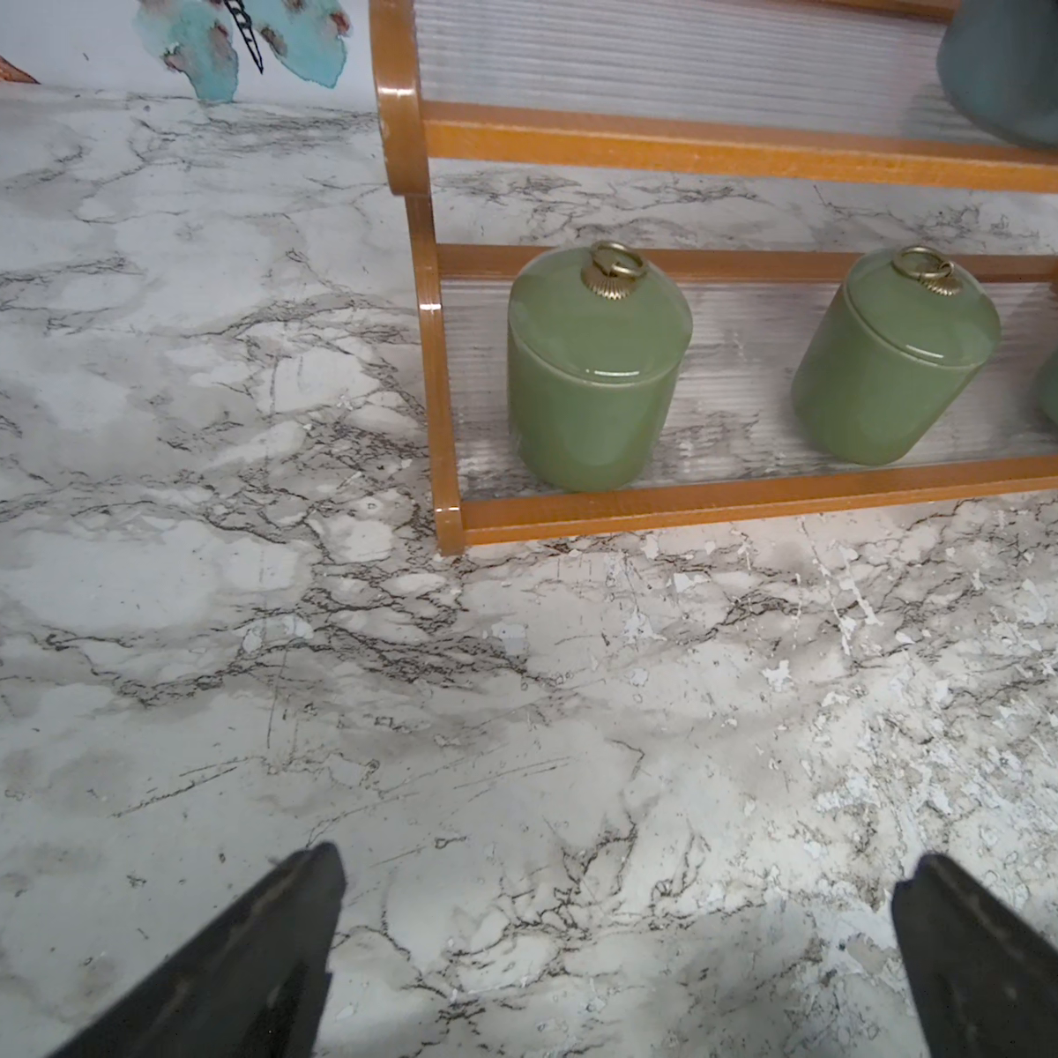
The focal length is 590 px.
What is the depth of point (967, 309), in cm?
26.5
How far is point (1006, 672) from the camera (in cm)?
29.6
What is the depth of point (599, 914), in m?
0.218
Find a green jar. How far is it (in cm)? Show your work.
Location: (908, 332)
Endpoints: (830, 305), (947, 405)
Span in the image = sqrt((947 - 830)**2 + (405 - 305)**2) = 154 px
Physical span ~ 7.0 cm
Distance from the camera = focal length * physical span / span in the image = 590 * 7.0 / 154 = 26.8 cm
